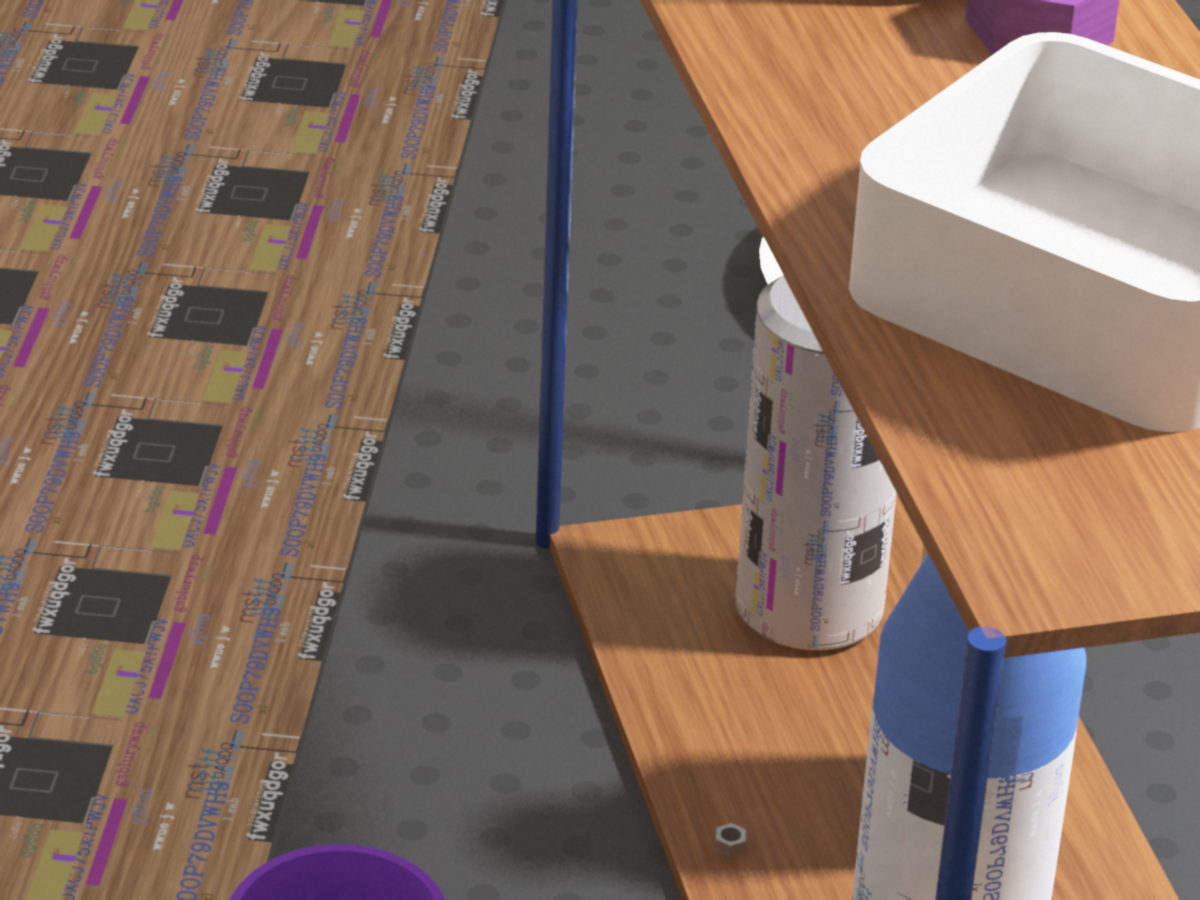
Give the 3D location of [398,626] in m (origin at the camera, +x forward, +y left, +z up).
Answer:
(1.233, 0.072, -0.063)

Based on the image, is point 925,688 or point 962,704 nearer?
point 962,704

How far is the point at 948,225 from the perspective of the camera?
2.843ft

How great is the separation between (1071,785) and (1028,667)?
0.200 m

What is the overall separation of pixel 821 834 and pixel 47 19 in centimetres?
207.1

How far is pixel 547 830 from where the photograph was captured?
1.148m

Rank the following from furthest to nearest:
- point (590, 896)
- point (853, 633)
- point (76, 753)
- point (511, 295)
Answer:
point (76, 753)
point (511, 295)
point (853, 633)
point (590, 896)

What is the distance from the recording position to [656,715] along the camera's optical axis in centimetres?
118.8

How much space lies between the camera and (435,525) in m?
1.283

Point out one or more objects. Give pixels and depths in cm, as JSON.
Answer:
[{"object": "can", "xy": [808, 495], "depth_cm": 117.5}]

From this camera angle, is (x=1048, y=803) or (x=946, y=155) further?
(x=1048, y=803)

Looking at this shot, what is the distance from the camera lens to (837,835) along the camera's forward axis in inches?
44.94

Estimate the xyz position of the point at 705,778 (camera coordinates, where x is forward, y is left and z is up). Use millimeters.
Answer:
(1162, -36, -111)

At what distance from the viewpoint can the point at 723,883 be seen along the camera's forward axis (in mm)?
1121

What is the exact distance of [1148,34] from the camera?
40.31 inches

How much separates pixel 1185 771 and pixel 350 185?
1754 millimetres

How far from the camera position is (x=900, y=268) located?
2.897ft

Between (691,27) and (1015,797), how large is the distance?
244mm
